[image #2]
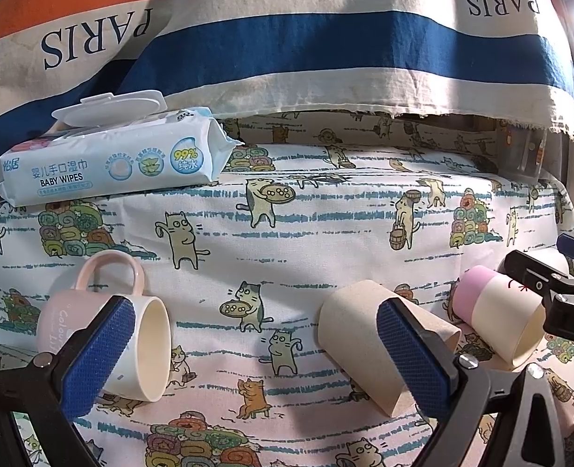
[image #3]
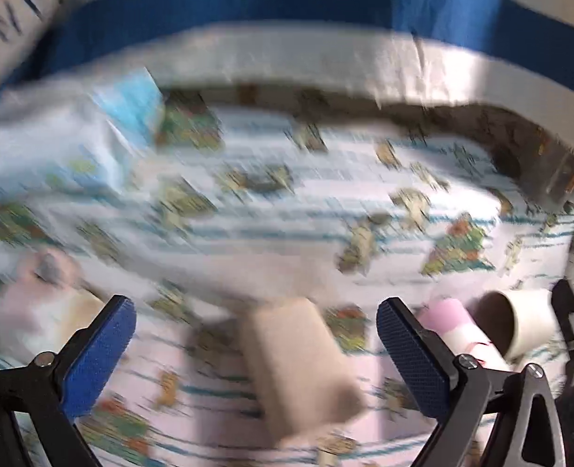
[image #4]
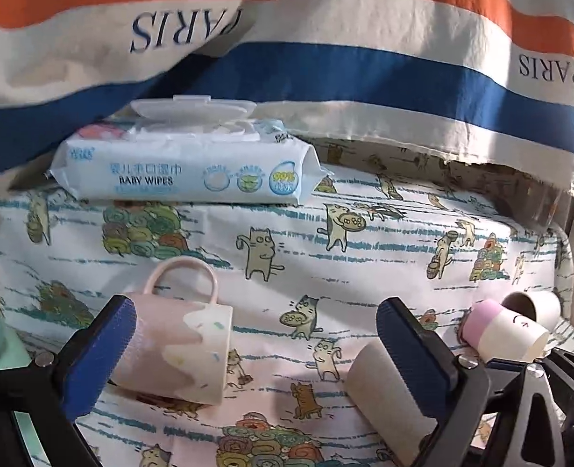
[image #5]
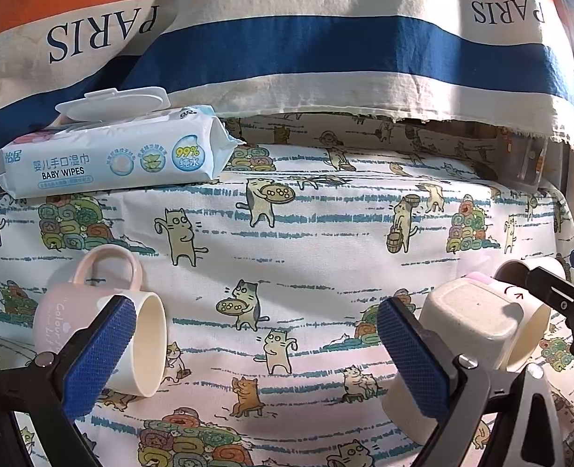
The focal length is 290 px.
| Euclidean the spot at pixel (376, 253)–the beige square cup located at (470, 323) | 12.9cm. |
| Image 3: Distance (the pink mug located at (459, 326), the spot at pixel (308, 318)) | 14.7cm. |
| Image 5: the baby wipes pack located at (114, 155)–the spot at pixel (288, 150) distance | 19.4cm. |
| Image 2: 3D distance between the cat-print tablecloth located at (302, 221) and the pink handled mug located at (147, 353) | 17.5cm. |
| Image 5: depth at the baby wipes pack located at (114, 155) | 17.1cm. |
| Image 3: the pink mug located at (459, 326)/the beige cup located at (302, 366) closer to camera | The beige cup. |
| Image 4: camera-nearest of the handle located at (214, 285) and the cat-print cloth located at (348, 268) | The handle. |
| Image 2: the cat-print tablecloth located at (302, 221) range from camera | 23.0cm. |
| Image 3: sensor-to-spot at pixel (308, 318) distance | 21.0cm. |
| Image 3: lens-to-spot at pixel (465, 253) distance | 20.7cm. |
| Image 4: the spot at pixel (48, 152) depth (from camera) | 17.0cm. |
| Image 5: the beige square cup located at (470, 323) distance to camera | 13.2cm. |
